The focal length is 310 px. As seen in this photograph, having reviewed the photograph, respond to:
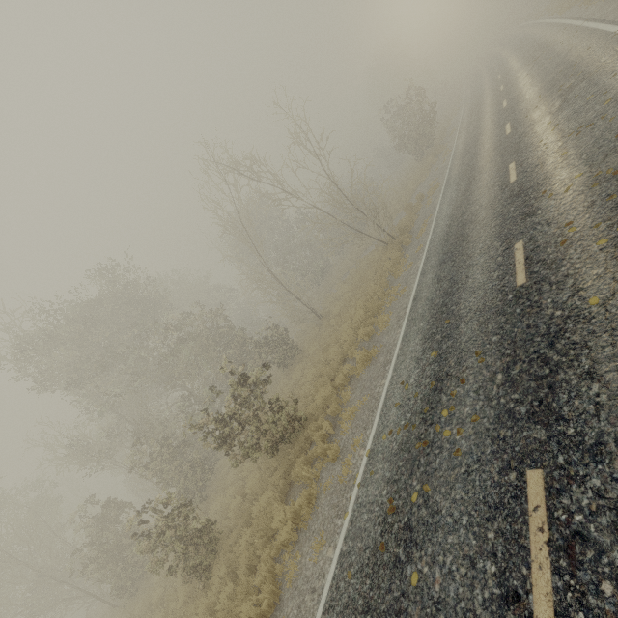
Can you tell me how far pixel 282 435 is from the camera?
10.4m

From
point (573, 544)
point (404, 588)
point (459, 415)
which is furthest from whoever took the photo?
point (459, 415)

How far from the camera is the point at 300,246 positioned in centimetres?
3178

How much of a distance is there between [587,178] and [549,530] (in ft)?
21.4

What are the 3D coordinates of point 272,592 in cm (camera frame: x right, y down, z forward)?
(-74, 581, 634)

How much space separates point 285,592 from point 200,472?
1047 centimetres

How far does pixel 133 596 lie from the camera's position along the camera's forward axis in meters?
15.4

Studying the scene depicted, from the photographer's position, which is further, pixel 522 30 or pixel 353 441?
pixel 522 30

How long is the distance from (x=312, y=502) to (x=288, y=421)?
3.36 meters

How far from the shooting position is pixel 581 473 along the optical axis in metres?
3.10

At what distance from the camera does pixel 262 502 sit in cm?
889

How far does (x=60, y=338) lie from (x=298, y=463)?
16000mm

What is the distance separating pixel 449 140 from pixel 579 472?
28.4 m

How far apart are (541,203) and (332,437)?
308 inches

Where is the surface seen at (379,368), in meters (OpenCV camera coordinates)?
(2.09, 1.77, 9.23)

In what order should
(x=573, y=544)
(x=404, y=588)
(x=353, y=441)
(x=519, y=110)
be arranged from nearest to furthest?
(x=573, y=544) → (x=404, y=588) → (x=353, y=441) → (x=519, y=110)

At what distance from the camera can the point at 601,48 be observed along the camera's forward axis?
395 inches

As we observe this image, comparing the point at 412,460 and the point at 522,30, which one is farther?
the point at 522,30

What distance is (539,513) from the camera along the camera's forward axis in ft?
10.5

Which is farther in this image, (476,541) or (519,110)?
(519,110)

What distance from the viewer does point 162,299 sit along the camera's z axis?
70.5 ft
